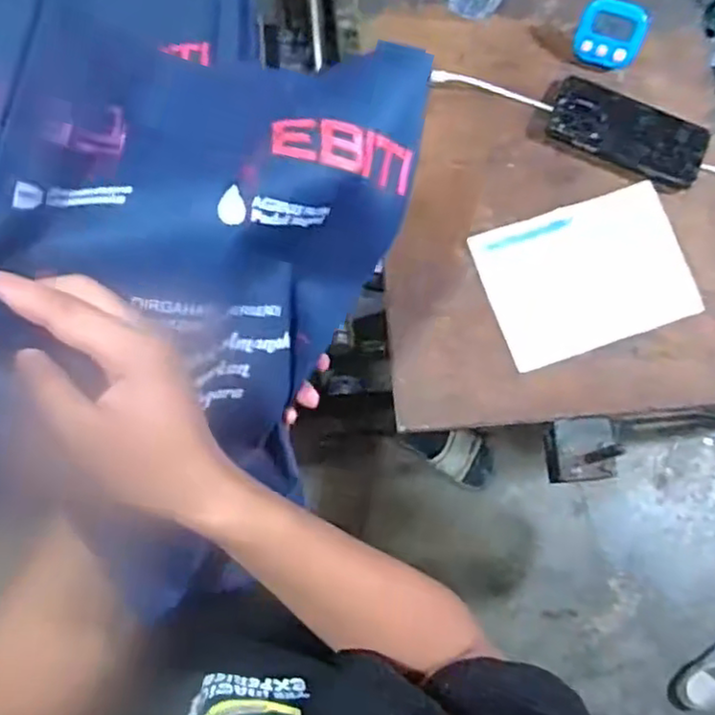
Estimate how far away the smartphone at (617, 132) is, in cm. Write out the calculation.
Opposite edges: (544, 100), (702, 163)
Real size parallel to the image plane ≈ 18.2 cm
Size in the image = √((702 - 544)² + (163 - 100)²) = 170 px
Focal length ≈ 660 px
Depth = focal length · real size / size in the image = 660 · 18.2 / 170 = 70.7 cm
